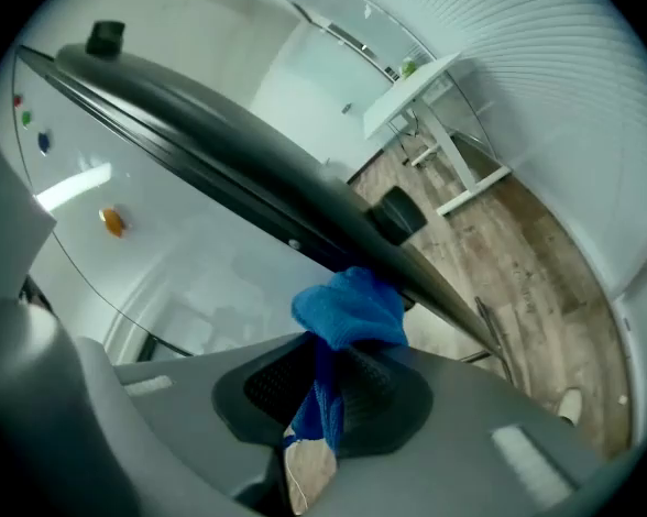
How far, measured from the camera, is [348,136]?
212.7 cm

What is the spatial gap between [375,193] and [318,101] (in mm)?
1546

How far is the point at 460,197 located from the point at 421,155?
0.830 m

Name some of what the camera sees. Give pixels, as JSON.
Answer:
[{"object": "blue cloth", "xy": [349, 309]}]

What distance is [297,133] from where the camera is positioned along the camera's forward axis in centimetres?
212.5

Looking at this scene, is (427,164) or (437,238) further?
(427,164)

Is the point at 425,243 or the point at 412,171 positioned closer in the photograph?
the point at 425,243

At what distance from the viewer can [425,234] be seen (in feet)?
3.534

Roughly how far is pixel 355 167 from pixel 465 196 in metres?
2.063

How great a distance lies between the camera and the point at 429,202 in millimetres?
1138

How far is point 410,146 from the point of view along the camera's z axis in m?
1.622

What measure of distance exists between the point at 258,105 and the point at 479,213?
296.5 cm

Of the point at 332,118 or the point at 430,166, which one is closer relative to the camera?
the point at 430,166

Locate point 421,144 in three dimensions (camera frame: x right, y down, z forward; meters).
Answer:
(1.102, -1.273, 1.462)

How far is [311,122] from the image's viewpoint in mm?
1994

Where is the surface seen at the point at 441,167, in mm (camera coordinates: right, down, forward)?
(1016, -776, 1129)

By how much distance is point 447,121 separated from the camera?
3.586 ft

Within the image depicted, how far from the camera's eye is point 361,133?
6.809ft
